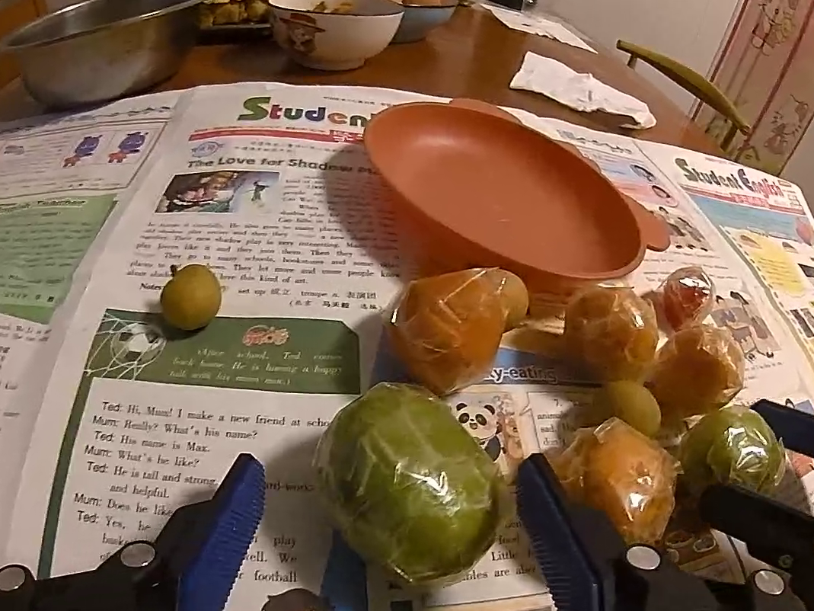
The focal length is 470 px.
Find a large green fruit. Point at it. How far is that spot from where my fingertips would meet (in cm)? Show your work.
Where the fingertips would meet: pixel (386, 472), depth ≈ 13.1 cm
Large green fruit: pixel (416, 494), depth ≈ 10.2 cm
Ahead = object depth − fingertip depth = 10.2 − 13.1 = -2.9 cm
Right of the fingertips ≈ 0.7 cm
Down from the fingertips ≈ -0.3 cm
Total distance = √(ahead² + right² + down²) = √((-2.9)² + 0.7² + (-0.3)²) = 3.0 cm
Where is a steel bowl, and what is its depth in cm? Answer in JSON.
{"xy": [119, 43], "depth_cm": 22.7}
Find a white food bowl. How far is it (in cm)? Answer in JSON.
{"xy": [322, 39], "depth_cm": 29.9}
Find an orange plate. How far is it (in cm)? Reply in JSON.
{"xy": [483, 187], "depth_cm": 24.1}
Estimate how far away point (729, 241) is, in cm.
28.2
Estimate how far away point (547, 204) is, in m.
0.244
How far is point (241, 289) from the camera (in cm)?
18.0
